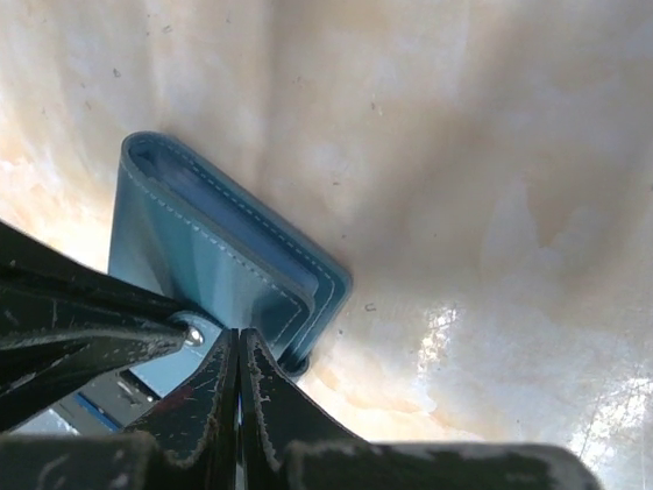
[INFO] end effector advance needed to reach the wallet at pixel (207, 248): 1.5 centimetres
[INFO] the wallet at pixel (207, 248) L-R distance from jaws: Left by 0.9 centimetres
